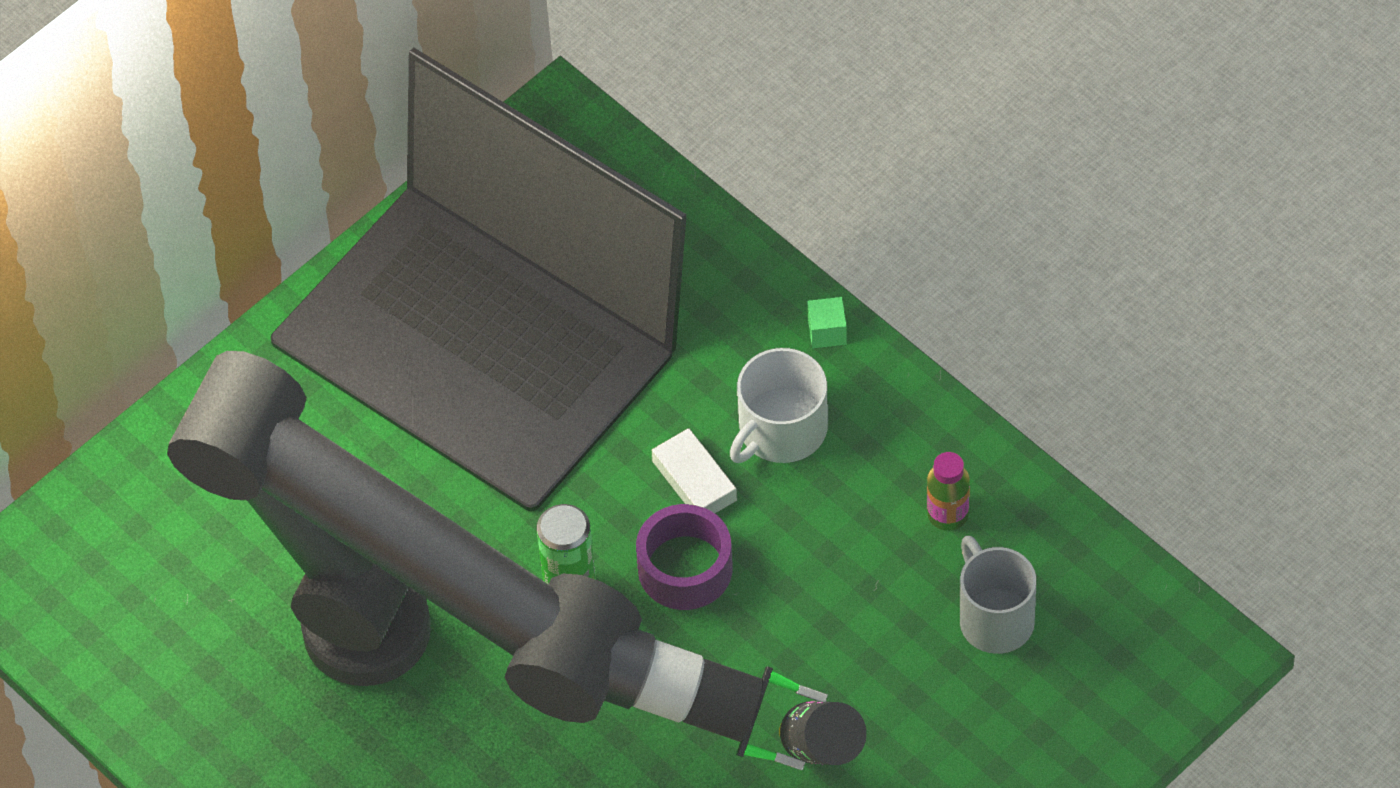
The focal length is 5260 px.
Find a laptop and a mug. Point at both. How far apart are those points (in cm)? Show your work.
Laptop: pixel (498, 293), depth ~ 551.2 cm
Mug: pixel (996, 597), depth ~ 530.9 cm
Offset in the image plane ~ 59.7 cm
Depth offset = 551.2 - 530.9 = 20.3 cm
Total distance = sqrt(offset in the image plane**2 + depth offset**2) = sqrt(59.7**2 + 20.3**2) = 63.1 cm
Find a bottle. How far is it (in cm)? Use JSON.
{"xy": [948, 492], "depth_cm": 529.7}
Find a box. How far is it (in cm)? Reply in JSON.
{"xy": [693, 472], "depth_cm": 537.4}
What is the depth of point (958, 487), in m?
5.297
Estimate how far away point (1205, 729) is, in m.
5.226
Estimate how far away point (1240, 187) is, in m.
6.557
